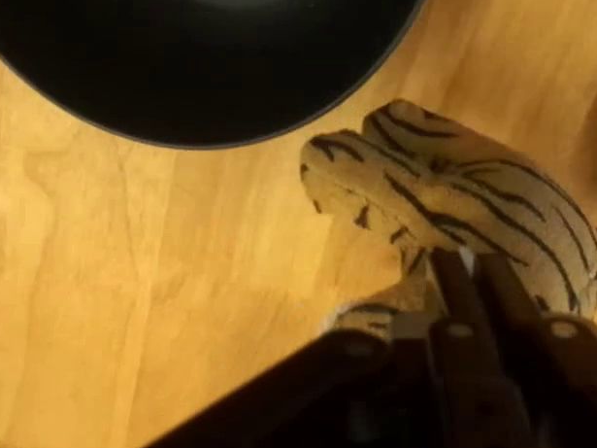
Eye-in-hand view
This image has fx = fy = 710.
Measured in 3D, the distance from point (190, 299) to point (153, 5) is 5.7 inches.
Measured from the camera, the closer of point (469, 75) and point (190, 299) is point (469, 75).
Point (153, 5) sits 11.3 inches from the camera.
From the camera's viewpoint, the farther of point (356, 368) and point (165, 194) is point (165, 194).
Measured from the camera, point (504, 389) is 4.0 inches away.
